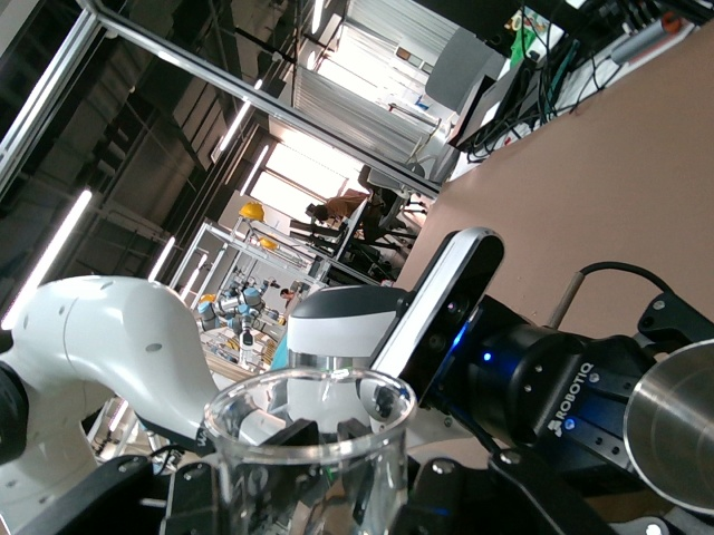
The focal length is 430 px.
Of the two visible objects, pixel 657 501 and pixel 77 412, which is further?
pixel 77 412

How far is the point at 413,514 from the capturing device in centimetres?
9.0

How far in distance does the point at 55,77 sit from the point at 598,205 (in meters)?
1.400

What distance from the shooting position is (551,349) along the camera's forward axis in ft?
0.632

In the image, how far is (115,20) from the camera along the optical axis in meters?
1.269

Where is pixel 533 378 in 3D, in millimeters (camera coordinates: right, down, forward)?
(78, 49, 191)

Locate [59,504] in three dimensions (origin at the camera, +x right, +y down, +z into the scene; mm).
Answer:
(-62, 49, 89)

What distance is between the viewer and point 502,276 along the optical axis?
713 millimetres

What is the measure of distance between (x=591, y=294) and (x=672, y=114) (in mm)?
239

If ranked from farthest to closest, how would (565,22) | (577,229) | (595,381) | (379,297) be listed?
(565,22), (577,229), (379,297), (595,381)

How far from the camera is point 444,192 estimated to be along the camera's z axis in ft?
4.387

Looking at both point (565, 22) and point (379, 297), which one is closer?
point (379, 297)

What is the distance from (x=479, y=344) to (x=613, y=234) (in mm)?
377

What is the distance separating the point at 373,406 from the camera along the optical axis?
0.474 feet

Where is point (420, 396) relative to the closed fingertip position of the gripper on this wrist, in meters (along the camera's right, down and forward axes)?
(0.040, 0.001, 0.042)

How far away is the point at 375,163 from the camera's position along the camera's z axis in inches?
53.40

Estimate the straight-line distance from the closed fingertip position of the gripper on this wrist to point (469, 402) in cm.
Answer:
8.7

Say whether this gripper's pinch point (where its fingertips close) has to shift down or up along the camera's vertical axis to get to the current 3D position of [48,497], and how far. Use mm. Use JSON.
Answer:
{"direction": "down", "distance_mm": 203}

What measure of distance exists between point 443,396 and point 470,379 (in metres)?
0.016

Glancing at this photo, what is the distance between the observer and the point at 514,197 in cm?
81.8

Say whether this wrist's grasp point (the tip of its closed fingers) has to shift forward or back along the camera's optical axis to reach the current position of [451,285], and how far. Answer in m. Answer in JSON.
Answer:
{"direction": "forward", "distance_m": 0.036}

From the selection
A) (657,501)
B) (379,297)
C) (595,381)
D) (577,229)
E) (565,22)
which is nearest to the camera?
(657,501)

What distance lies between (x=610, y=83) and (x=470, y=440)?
1.977 feet

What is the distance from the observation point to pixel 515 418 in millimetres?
192

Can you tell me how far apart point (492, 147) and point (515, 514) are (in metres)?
1.143

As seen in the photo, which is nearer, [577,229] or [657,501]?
[657,501]

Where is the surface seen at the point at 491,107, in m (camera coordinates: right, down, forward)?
(0.345, -0.424, 1.125)
